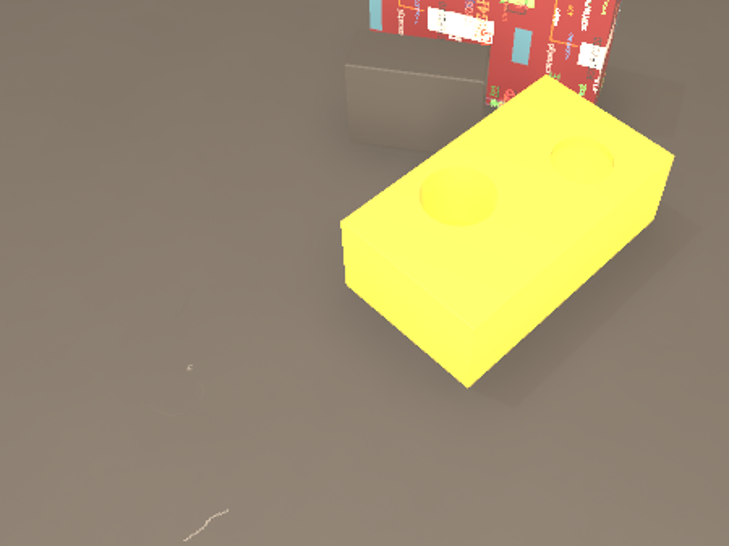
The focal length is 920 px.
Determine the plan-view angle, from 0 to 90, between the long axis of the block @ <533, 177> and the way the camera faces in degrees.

50 deg

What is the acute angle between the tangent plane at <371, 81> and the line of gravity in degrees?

0 deg

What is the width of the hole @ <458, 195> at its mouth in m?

0.04 metres

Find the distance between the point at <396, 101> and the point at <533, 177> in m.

0.10 metres

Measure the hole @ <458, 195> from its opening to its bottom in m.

0.04 metres

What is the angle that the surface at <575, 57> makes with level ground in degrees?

90 deg

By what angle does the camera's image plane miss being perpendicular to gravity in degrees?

37 deg

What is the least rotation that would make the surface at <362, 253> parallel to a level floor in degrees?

90 deg

